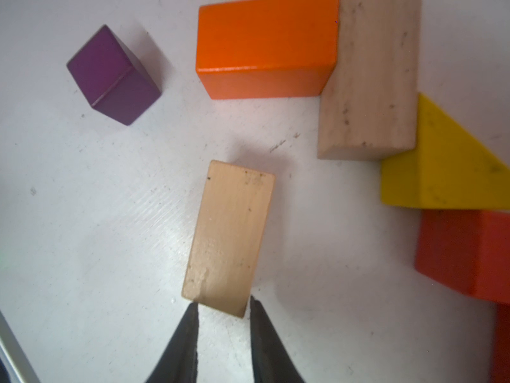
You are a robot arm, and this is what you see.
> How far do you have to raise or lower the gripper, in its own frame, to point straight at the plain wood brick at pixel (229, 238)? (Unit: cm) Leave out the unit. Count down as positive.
-3.0
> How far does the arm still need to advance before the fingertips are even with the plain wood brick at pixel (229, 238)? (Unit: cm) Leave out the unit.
1.1
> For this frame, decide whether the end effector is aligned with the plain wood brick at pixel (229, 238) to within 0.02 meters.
nope
